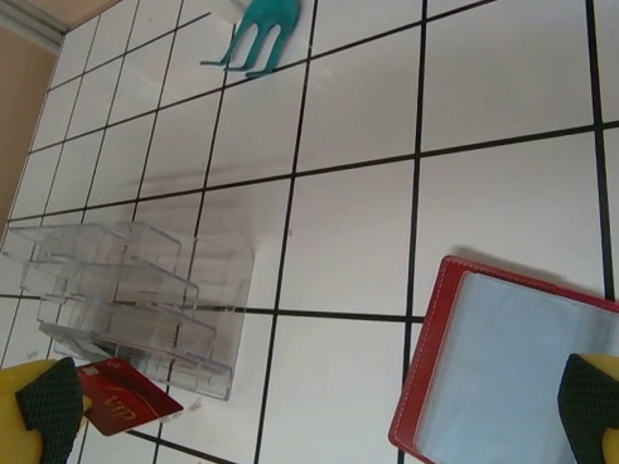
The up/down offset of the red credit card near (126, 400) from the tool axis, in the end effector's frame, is 175 mm down.
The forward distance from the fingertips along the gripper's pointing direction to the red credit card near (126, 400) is 151 mm.
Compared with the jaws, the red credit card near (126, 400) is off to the left.
